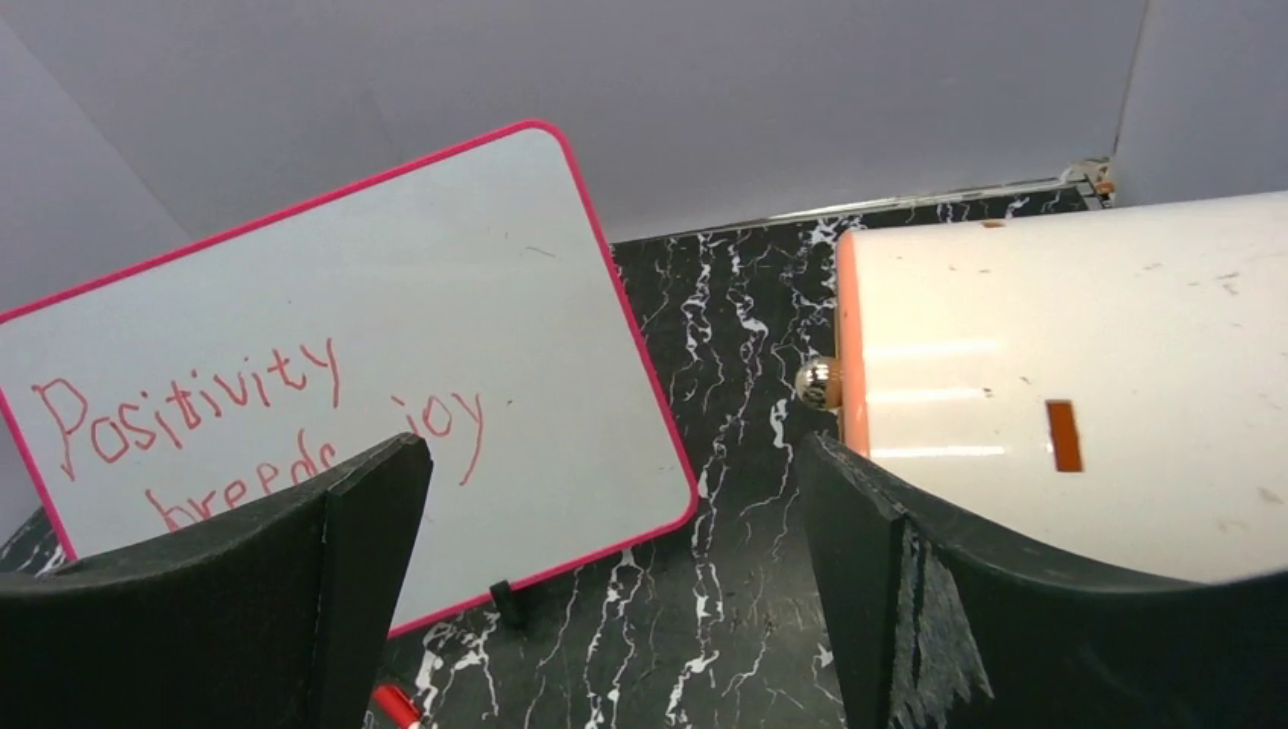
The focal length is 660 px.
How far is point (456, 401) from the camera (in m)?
0.450
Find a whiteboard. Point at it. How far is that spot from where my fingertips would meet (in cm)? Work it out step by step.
Where the fingertips would meet: pixel (609, 449), depth ≈ 14.9 cm
Whiteboard: pixel (409, 307), depth ≈ 44.5 cm
Ahead = object depth - fingertip depth = 44.5 - 14.9 = 29.6 cm
Right of the fingertips ≈ -15.1 cm
Down from the fingertips ≈ -6.1 cm
Total distance = √(ahead² + right² + down²) = √(29.6² + (-15.1)² + (-6.1)²) = 33.8 cm
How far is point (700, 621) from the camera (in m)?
0.435
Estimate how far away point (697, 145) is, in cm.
73.9
